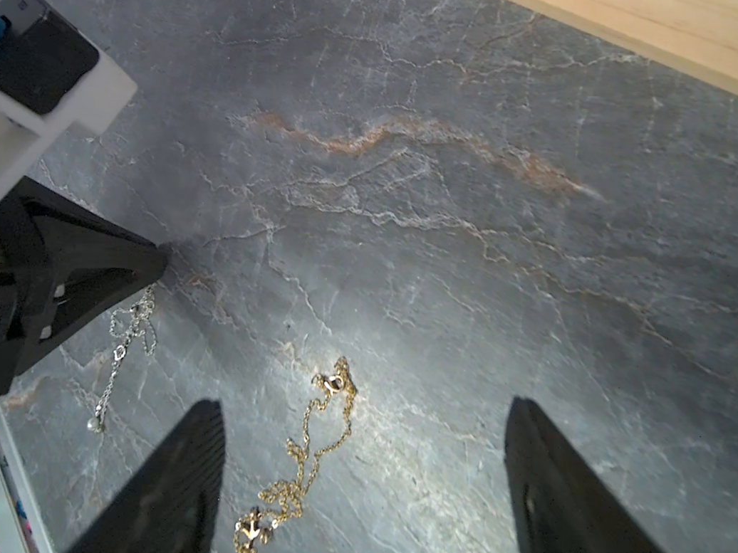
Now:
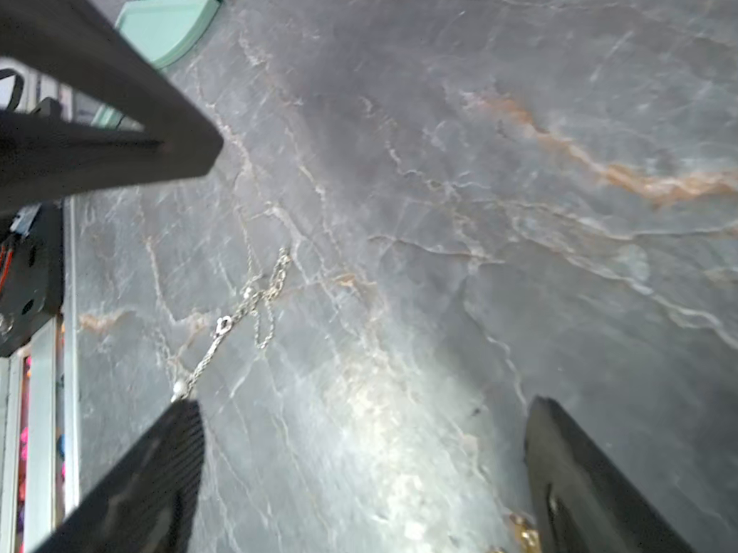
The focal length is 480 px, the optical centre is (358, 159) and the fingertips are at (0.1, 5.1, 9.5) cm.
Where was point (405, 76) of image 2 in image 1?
[201, 117]
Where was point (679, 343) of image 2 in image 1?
[378, 235]
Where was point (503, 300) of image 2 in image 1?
[289, 250]
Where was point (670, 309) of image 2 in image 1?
[372, 217]
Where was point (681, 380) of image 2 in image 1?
[382, 255]
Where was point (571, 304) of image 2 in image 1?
[325, 236]
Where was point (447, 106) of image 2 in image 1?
[233, 131]
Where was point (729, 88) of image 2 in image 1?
[380, 69]
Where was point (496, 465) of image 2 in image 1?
[306, 352]
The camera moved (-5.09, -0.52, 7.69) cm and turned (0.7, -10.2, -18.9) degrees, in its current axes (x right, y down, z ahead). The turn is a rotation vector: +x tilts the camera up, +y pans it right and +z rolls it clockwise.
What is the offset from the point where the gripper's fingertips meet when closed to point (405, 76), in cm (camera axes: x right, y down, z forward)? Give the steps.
Same point in image 1: (201, 117)
Lens distortion: small
With the camera's turn undone = (201, 117) rotated by (-0.7, 10.2, 18.9) degrees = (310, 91)
Parallax in x = 310 − 405 = -95 px
Pixels from centre = 310 − 358 = -48 px
Depth = (focal length × move right − pixels from centre × move ahead) / parallax = (480 × (-5.09) − (-48) × 7.69) / (-95) = (-2443.2 − (-369.12)) / (-95) = -2074.08 / (-95) = 21.8 cm
Right of the camera ≈ 2.1 cm
Down from the camera ≈ -3.5 cm
Offset = (right, down, depth) − fingertips = (2.1, -3.5, 21.8) − (0.1, 5.1, 9.5) = (2.0, -8.6, 12.3) cm
If I closed now, would that point be between the fingertips? no
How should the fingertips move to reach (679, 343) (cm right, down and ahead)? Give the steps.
Same point in image 1: (378, 235)
Lens distortion: small
With the camera's turn undone = (378, 235) rotated by (-0.7, 10.2, 18.9) degrees = (436, 259)
Parallax in x = 436 − 679 = -243 px
Pixels from centre = 436 − 358 = 78 px
Depth = (focal length × move right − pixels from centre × move ahead) / parallax = (480 × (-5.09) − 78 × 7.69) / (-243) = (-2443.2 − 599.82) / (-243) = -3043.02 / (-243) = 12.5 cm
Right of the camera ≈ 8.4 cm
Down from the camera ≈ 4.5 cm
Offset = (right, down, depth) − fingertips = (8.4, 4.5, 12.5) − (0.1, 5.1, 9.5) = (8.3, -0.6, 3.0) cm
If I closed now, would that point be between the fingertips? no
